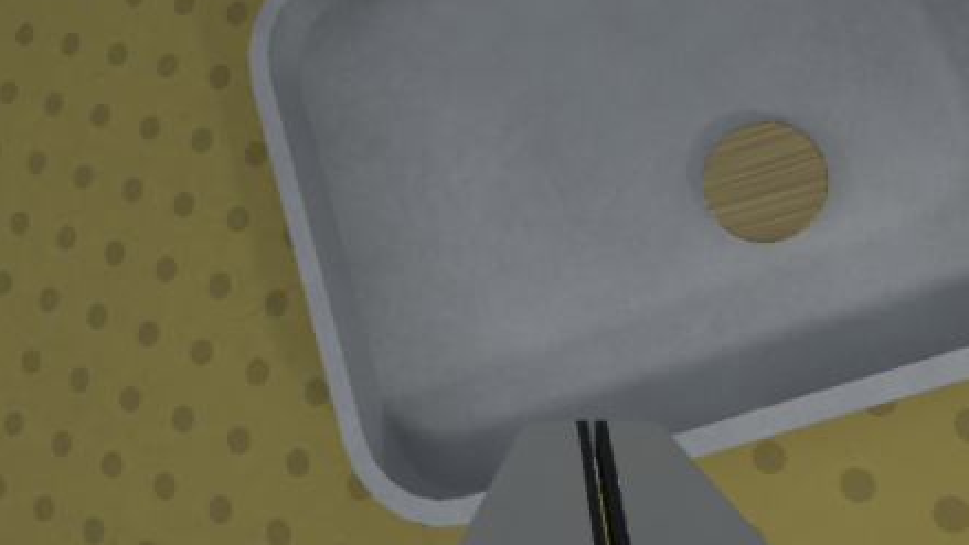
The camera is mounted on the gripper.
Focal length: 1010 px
Q1. how much sideways and how much vertical for the gripper to target the coin at (764, 182)
Answer in centimetres.
A1. 3.5 right, 1.0 up

Q2. In this picture, pixel (965, 506) is left of the gripper or right?
A2. right

Q3. How far ahead, along the approach direction, is the coin at (764, 182) from the gripper fingers? Answer in centimetres. Leave out the unit.
A3. 6.3

Q4. How far is the fingertip position from the tray at (590, 107)? Answer in centimetres. Leave out the unit.
A4. 8.3

